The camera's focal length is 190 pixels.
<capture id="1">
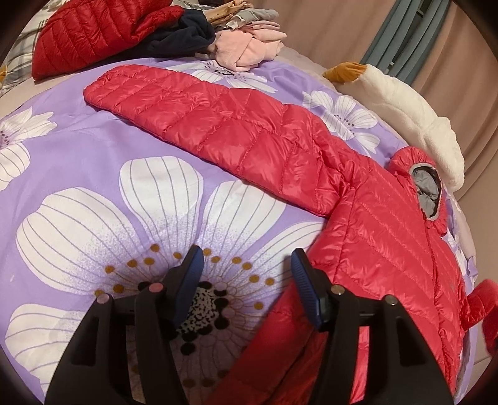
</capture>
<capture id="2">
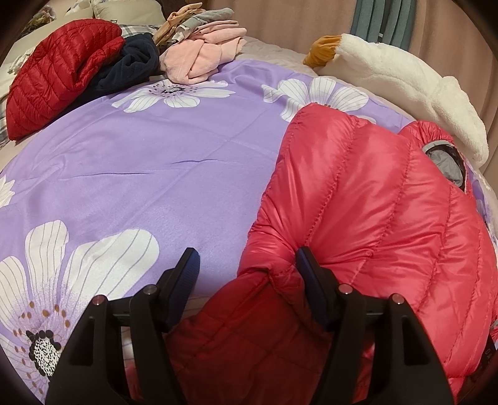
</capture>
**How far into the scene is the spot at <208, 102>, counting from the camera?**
28.8 centimetres

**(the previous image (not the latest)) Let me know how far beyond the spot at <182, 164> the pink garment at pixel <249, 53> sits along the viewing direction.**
24.8 centimetres

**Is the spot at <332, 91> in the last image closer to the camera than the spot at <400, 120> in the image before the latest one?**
yes

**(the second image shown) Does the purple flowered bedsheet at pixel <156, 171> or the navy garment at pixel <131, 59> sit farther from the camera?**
the navy garment

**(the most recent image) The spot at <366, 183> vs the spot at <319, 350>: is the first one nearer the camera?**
no

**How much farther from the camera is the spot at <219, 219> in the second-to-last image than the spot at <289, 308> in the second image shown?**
3.4 centimetres

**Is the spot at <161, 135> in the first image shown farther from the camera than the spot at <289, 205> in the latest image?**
yes

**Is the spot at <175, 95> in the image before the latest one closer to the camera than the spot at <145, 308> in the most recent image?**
no

